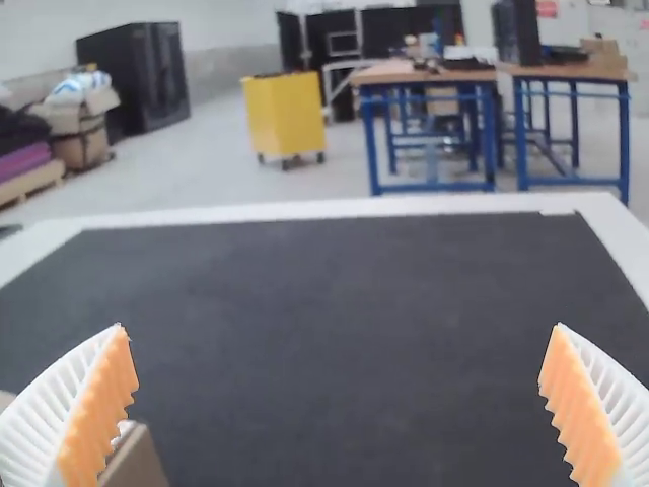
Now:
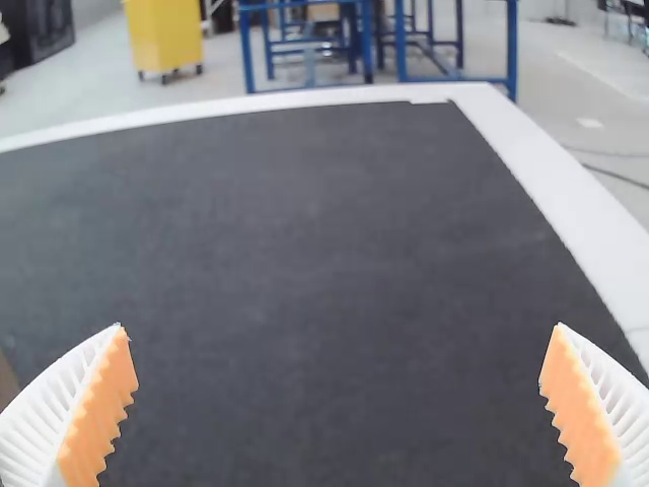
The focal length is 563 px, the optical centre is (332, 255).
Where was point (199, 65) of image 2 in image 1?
[320, 153]
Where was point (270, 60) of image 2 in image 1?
[392, 153]
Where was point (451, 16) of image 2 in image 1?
[567, 114]
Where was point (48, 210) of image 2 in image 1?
[178, 298]
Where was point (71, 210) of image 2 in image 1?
[203, 301]
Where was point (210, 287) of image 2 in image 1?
[351, 394]
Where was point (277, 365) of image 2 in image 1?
[414, 473]
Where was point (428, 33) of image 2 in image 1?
[545, 131]
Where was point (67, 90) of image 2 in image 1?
[182, 166]
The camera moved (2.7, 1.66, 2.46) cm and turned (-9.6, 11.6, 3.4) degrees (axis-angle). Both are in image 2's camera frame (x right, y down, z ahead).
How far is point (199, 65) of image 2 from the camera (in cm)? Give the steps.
Match in image 1: (320, 153)
Lens distortion: too large to triangulate
Depth ≈ 479.1 cm
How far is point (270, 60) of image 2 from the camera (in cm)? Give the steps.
Match in image 1: (392, 153)
Lens distortion: too large to triangulate
Depth ≈ 426.1 cm
